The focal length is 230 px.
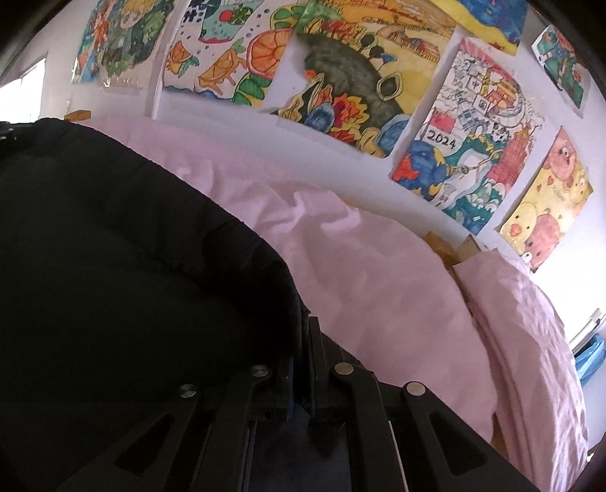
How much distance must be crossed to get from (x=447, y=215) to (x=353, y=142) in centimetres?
25.2

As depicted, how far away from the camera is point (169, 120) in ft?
1.327

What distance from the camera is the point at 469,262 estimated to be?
328 millimetres

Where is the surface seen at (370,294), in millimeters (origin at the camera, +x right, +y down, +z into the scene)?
(80, 35, 249)

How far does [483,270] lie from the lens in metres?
0.297

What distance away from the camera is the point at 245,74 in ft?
1.073

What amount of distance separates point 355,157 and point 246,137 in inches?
8.66

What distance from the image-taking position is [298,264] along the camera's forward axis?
27.3cm

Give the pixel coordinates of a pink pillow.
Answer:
(530,340)

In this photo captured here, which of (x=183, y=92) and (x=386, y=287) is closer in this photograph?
(x=386, y=287)

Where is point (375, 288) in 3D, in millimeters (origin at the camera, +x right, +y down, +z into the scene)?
(87, 30, 255)

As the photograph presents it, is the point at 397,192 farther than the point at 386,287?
Yes

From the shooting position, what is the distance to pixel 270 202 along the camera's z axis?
0.316 m

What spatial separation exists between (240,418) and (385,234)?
0.333 meters

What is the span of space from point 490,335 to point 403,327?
0.501 feet

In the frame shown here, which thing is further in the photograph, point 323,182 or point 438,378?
point 323,182

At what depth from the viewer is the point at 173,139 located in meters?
0.282

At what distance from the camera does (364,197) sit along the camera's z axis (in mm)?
450
